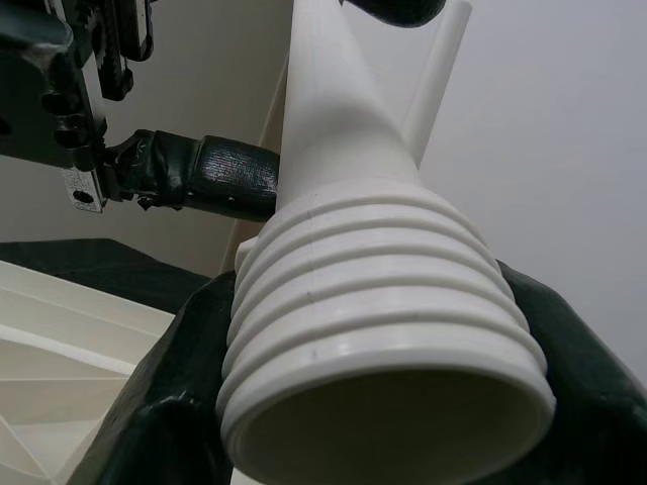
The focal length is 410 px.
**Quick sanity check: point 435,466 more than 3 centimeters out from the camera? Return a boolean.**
true

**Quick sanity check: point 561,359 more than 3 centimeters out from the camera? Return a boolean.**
true

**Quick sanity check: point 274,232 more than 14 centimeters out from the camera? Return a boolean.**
false

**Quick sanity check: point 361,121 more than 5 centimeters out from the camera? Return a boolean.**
true

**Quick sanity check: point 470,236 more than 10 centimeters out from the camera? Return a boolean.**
false

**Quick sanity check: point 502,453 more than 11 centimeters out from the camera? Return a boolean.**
false

